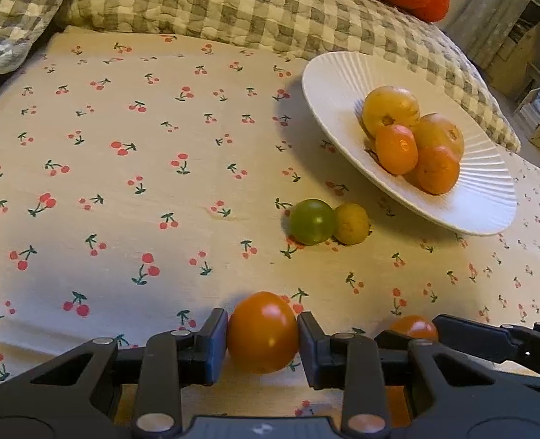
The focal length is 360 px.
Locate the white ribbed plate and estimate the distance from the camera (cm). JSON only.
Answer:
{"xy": [478, 195], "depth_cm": 27.1}

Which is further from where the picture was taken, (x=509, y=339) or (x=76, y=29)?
(x=76, y=29)

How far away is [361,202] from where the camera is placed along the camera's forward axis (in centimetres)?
25.7

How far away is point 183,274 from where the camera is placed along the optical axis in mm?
184

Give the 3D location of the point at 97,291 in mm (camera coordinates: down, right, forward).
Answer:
(35, -87, 163)

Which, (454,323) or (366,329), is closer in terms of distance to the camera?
(454,323)

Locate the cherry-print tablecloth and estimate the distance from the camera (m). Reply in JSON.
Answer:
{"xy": [156, 158], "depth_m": 0.224}

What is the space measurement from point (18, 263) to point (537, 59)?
2711 mm

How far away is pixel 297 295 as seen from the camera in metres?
0.197

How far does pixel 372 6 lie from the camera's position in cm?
38.7

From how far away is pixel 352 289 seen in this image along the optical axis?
0.210 meters

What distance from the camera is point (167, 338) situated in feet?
0.329

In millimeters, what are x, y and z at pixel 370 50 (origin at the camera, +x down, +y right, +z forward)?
(-186, 110, 353)

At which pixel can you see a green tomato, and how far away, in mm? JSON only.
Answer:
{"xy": [311, 220], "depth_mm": 208}

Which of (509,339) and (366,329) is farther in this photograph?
(366,329)

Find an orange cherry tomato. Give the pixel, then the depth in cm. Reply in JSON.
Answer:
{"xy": [263, 333], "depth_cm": 13.8}

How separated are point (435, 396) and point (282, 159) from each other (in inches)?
8.32

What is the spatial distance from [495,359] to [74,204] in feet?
0.816

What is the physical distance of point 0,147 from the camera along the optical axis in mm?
190

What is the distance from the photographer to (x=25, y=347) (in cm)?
13.3

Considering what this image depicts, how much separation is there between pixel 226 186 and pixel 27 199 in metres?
0.126
